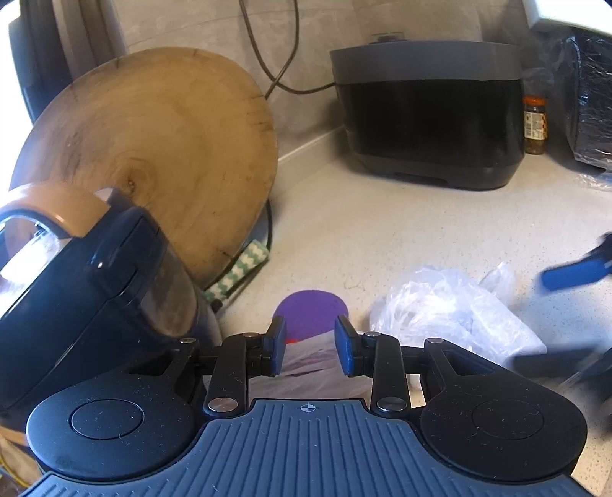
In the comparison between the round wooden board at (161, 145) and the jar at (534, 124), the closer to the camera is the round wooden board.
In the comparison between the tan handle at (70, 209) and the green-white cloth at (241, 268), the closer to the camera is the tan handle.
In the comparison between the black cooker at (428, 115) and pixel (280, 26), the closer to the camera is the black cooker at (428, 115).
